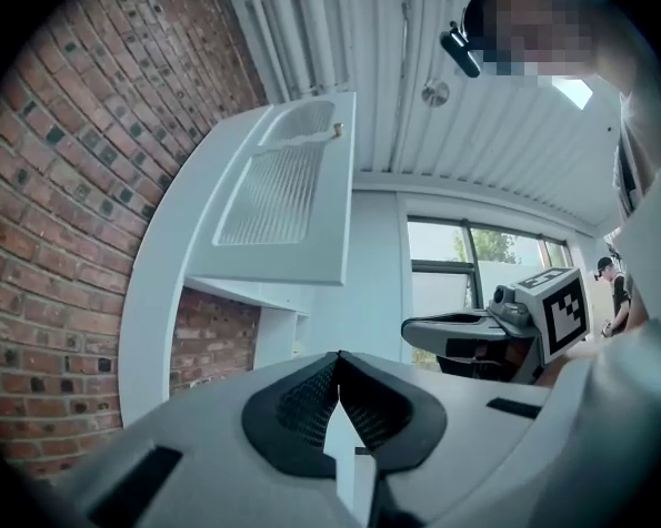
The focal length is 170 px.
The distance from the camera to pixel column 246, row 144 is 0.379 m.
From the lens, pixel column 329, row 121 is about 0.355 m away.
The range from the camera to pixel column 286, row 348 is 0.838 m.
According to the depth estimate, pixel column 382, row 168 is 1.769 m from the camera.
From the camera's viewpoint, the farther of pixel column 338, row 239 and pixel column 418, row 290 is pixel column 418, row 290.
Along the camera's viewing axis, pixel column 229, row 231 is 0.275 m out.
